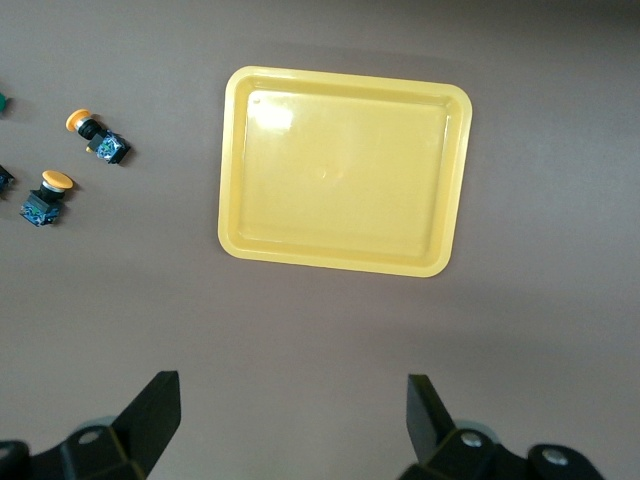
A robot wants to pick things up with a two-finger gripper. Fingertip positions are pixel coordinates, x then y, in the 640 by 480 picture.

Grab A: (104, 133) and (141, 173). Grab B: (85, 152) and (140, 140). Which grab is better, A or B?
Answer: B

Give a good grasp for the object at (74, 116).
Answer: [[91, 156], [114, 123]]

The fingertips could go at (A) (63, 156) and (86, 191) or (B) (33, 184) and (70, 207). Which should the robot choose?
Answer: B

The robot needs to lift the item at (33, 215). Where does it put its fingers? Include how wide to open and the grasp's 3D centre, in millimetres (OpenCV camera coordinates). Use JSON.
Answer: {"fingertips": [[34, 186], [68, 209]], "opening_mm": 61, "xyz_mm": [-408, -66, 578]}

